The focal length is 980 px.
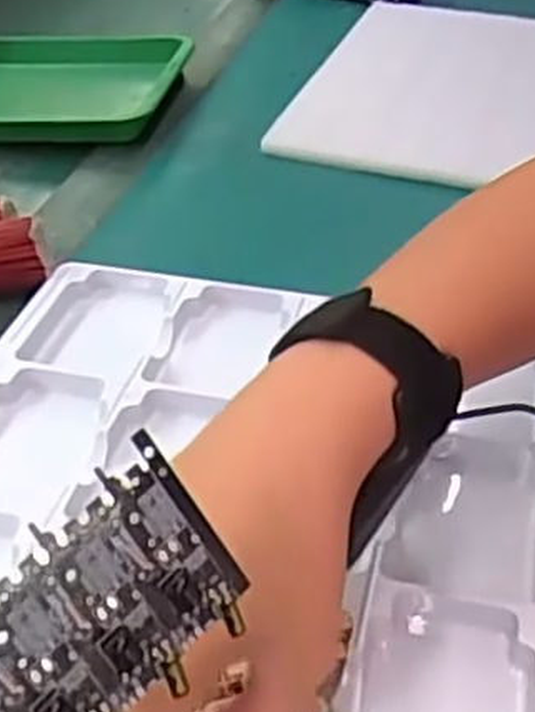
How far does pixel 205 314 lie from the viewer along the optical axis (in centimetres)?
53.8

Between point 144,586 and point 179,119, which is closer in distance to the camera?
point 144,586

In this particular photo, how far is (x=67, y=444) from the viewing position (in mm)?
460

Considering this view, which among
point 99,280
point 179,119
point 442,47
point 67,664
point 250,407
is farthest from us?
point 442,47

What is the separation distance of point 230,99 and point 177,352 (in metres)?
0.309

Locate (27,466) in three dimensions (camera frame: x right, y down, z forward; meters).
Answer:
(-0.107, 0.048, 0.449)

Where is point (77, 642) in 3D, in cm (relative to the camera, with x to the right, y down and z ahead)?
(-3.5, 5.3, 19.1)

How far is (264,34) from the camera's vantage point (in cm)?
83.8

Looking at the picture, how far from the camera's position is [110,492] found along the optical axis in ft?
0.636

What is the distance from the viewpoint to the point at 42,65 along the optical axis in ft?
2.764

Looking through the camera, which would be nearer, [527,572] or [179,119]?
[527,572]

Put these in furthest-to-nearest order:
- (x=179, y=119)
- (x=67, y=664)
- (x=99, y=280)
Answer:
(x=179, y=119), (x=99, y=280), (x=67, y=664)

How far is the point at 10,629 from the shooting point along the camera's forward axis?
0.607 ft

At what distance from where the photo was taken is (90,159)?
2.217ft

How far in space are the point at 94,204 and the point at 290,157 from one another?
145mm

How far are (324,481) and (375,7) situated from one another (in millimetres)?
684

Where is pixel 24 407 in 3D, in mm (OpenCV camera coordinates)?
(-118, 24, 486)

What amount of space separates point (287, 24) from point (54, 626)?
76.7 cm

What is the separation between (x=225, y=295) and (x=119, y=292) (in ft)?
0.208

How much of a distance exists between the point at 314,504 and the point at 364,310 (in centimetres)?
6.6

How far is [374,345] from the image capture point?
32.1 centimetres

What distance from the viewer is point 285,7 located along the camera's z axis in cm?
90.9

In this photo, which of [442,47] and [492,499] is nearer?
[492,499]
